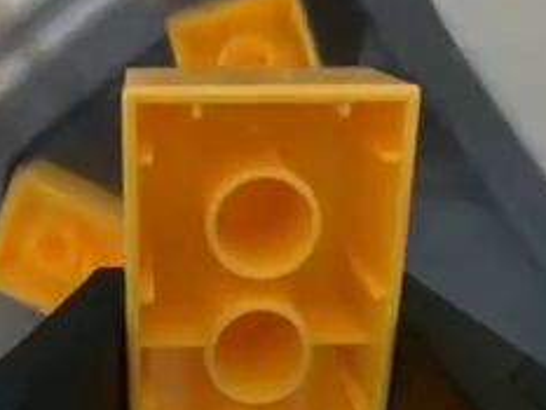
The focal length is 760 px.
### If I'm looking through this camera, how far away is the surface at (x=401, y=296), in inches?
Estimated at 3.7 inches.

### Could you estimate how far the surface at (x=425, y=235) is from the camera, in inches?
8.6 inches or so.

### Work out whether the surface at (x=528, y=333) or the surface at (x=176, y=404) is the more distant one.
The surface at (x=528, y=333) sits farther back.

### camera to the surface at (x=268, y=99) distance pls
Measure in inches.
3.2 inches from the camera.

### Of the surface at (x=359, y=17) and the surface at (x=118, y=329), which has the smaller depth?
Going with the surface at (x=118, y=329).

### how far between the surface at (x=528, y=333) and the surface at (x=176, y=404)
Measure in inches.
roughly 6.1 inches

